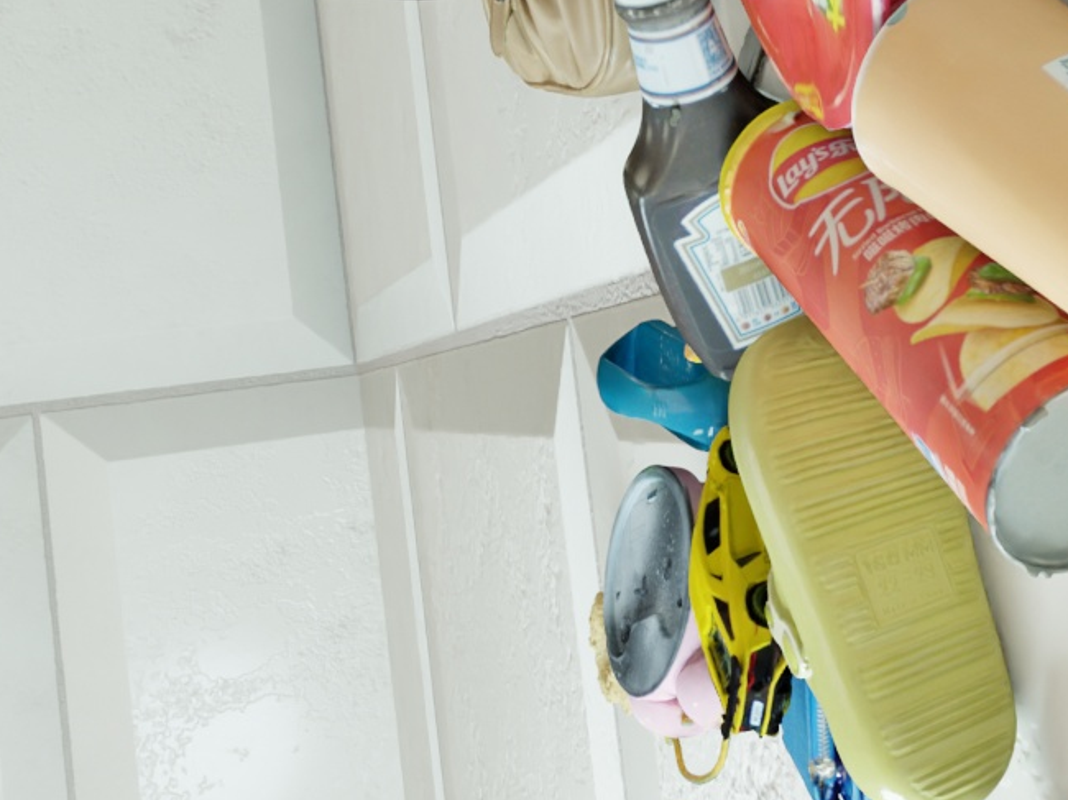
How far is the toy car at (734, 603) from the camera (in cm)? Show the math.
Edge pixels: (716, 434), (774, 734)
Real size across the line of sight ≈ 13.5 cm
Size in pixels = √((774 − 716)² + (734 − 434)²) = 306 px
Focal length ≈ 1510 px
Distance from the camera = focal length × real size ÷ size in pixels = 1510 × 13.5 ÷ 306 = 66.6 cm
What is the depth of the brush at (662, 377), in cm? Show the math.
Edge pixels: (598, 363), (727, 421)
Real size across the line of sight ≈ 7.4 cm
Size in pixels = √((727 − 598)² + (421 − 363)²) = 141 px
Distance from the camera = focal length × real size ÷ size in pixels = 1510 × 7.4 ÷ 141 = 79.2 cm
